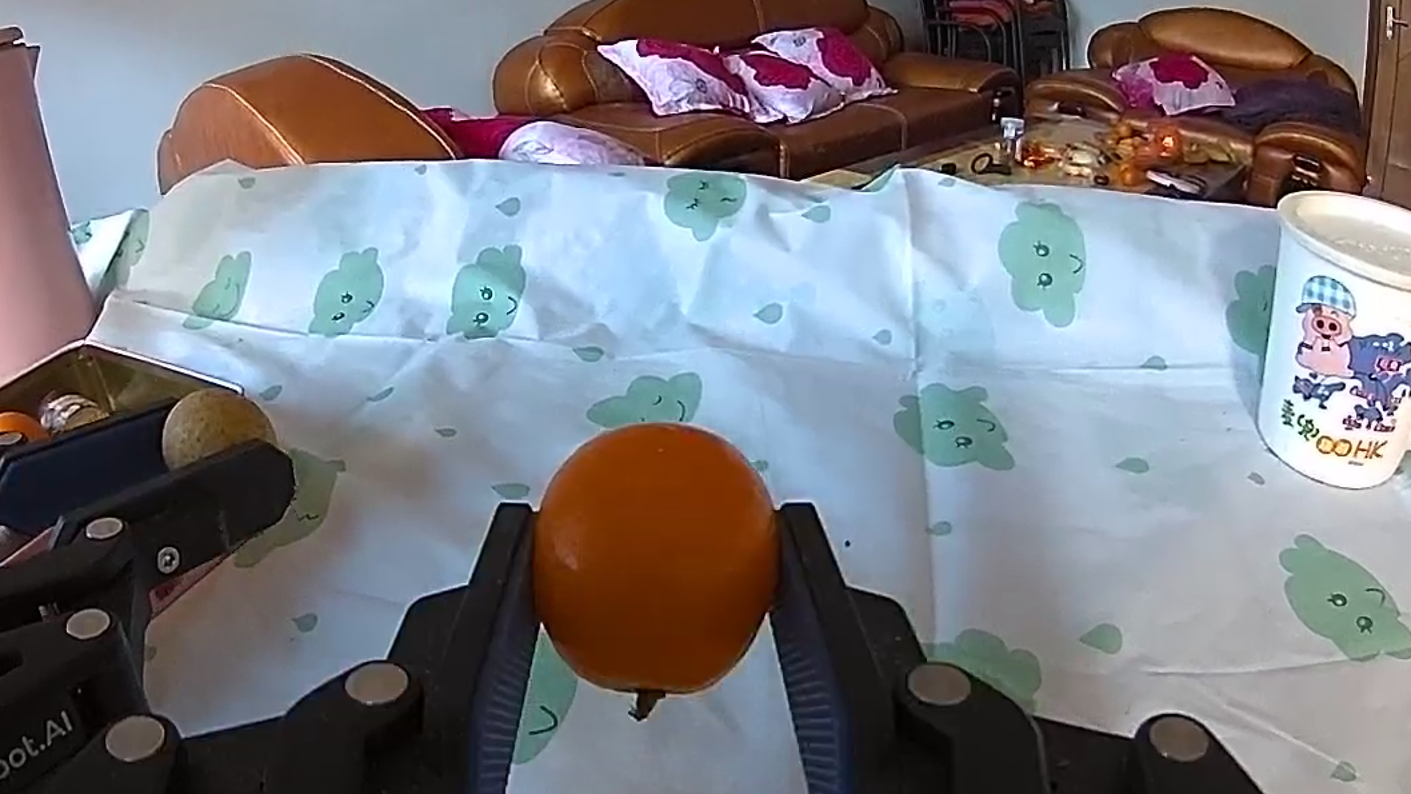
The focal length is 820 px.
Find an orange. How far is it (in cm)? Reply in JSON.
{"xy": [656, 538], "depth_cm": 10.3}
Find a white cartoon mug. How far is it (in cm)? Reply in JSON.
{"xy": [1354, 344], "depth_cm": 21.3}
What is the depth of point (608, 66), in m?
2.597
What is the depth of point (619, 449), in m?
0.114
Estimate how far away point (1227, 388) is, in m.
0.306
